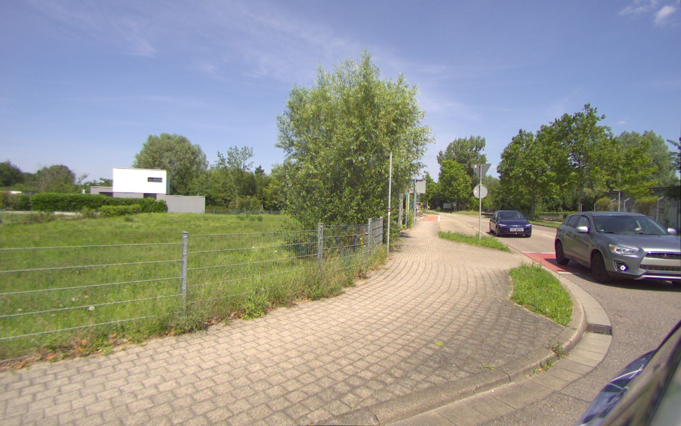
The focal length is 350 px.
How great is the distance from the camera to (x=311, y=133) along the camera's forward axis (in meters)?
13.2

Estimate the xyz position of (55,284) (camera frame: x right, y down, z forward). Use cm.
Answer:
(-720, 188, 904)

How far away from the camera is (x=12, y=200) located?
1819 inches

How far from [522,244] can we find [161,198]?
55.6 m

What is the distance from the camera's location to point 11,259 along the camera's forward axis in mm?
13339

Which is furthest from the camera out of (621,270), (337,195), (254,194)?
(254,194)

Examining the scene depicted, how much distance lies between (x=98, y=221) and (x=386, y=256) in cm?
3390

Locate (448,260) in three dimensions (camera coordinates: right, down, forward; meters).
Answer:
(3.09, 1.37, 9.69)

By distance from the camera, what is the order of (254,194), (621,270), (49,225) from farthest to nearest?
(254,194), (49,225), (621,270)

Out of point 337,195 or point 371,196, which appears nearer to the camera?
point 337,195

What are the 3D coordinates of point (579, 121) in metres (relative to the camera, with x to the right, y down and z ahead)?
(24.83, -8.61, 35.97)

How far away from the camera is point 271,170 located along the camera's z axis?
15379 mm

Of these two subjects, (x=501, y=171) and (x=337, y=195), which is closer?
(x=337, y=195)

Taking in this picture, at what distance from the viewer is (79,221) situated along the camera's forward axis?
31.7 metres

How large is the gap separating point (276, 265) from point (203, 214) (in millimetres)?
43897

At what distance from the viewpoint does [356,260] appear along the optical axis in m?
7.44

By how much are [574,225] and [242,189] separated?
73.0 m

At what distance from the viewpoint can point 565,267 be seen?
9805 mm

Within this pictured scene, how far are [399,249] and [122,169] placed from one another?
56607 millimetres

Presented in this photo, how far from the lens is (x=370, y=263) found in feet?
23.3

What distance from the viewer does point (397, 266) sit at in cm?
843

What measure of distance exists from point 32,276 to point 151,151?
73483 millimetres

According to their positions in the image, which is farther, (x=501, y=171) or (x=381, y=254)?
(x=501, y=171)
